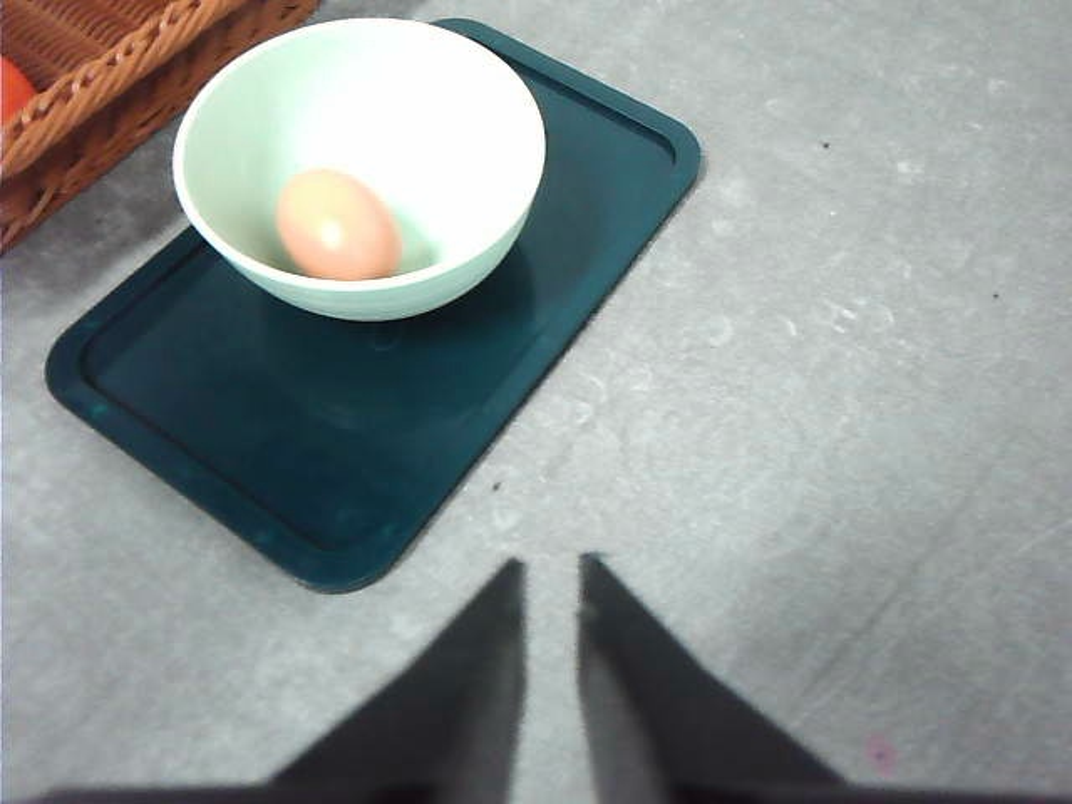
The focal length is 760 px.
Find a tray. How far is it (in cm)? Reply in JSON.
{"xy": [322, 434], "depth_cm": 29.1}
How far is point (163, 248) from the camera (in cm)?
32.6
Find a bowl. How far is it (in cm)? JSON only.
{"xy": [399, 104], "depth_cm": 32.4}
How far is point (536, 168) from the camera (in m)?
0.279
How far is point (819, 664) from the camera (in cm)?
26.4
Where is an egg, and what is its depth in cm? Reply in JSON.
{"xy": [337, 230], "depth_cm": 27.8}
